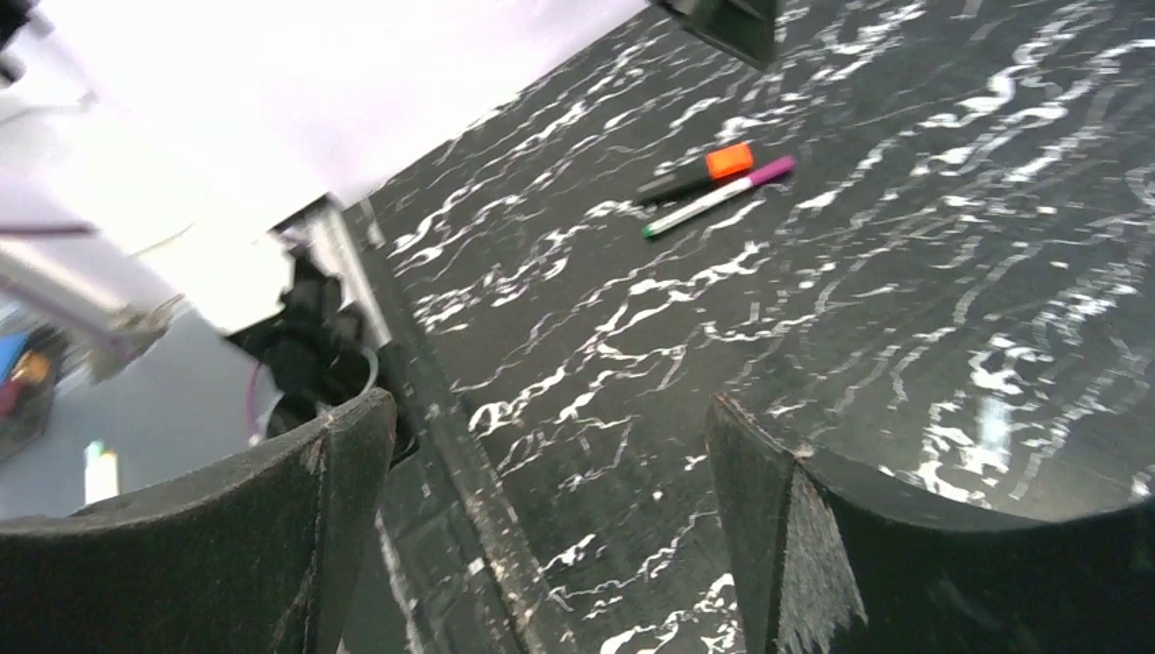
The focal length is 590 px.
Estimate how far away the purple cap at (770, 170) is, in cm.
51.5
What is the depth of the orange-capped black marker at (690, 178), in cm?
51.7
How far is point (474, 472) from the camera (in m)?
0.465
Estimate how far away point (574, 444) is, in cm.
44.7
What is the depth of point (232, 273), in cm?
39.0
